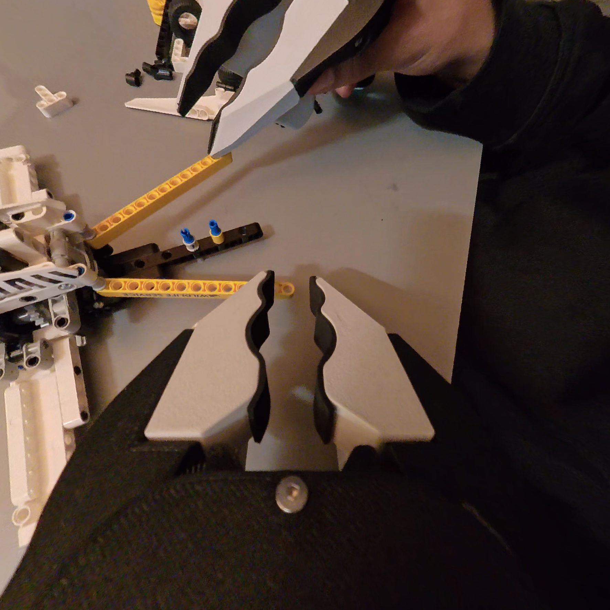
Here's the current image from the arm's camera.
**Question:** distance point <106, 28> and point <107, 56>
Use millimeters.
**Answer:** 38 millimetres.

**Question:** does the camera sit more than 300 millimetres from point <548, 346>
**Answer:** No.

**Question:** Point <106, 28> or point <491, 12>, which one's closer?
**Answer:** Point <491, 12>.

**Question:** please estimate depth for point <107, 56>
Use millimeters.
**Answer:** 237 millimetres.

